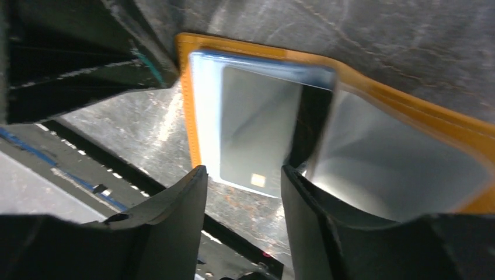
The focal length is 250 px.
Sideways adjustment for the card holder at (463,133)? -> 9.8 centimeters to the right
